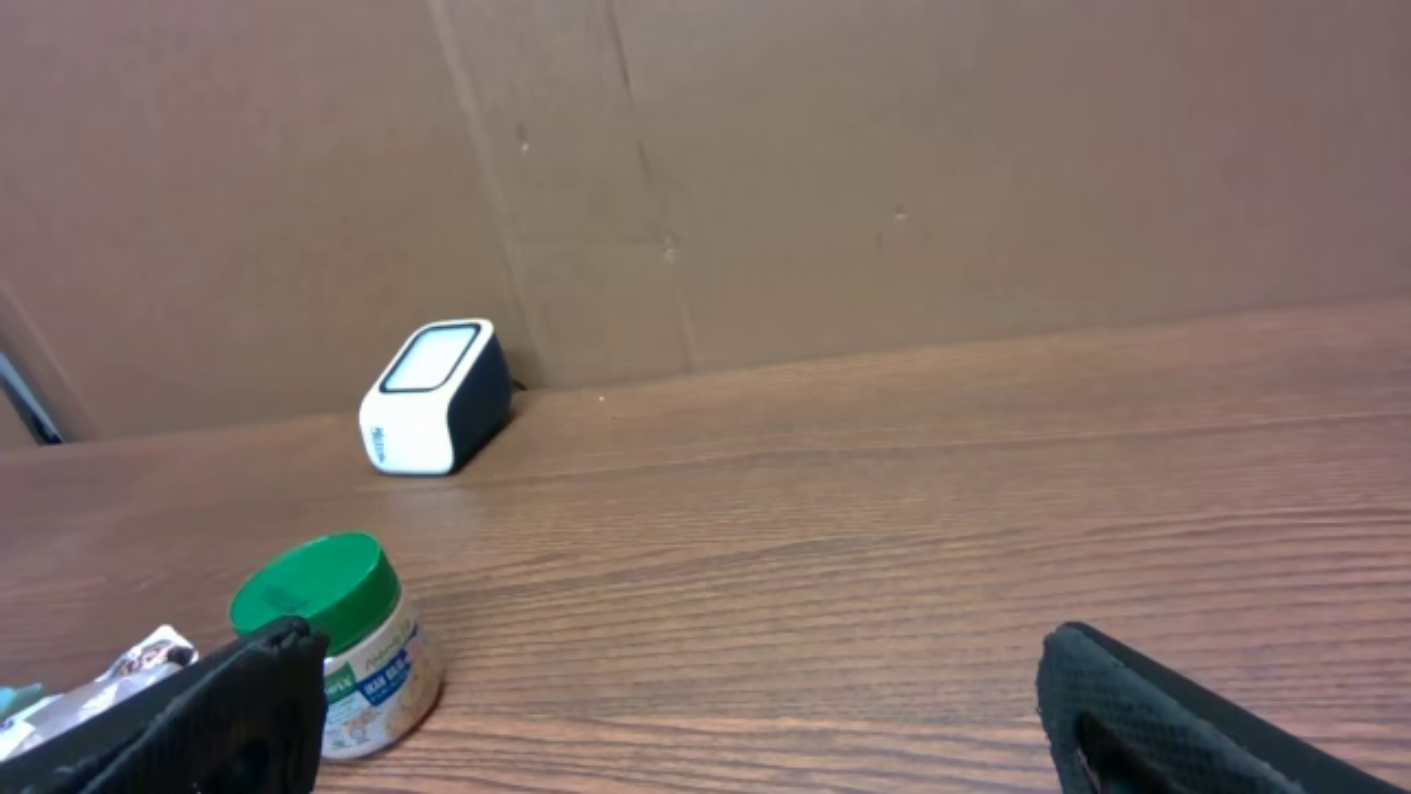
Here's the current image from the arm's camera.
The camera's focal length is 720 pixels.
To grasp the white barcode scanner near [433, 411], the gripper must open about 0.116 meters.
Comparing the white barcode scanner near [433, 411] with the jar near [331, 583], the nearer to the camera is the jar.
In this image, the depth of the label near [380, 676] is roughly 0.318 meters.
